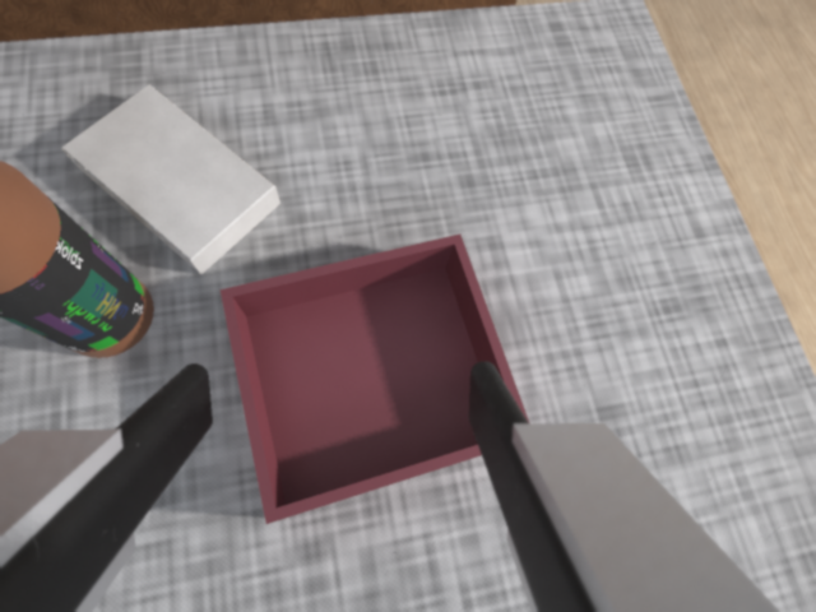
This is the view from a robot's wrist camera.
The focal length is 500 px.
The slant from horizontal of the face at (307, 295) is 89 degrees.
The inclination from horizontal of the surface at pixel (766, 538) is 0 degrees.
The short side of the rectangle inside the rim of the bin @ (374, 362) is 10.9 centimeters.
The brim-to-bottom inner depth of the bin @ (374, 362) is 3.4 centimeters.
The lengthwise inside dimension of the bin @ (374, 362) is 12.5 centimeters.
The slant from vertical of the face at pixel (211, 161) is 90 degrees.
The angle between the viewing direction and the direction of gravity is 20 degrees.
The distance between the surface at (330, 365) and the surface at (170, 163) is 15.9 centimeters.
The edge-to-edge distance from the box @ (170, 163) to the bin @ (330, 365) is 3.4 centimeters.
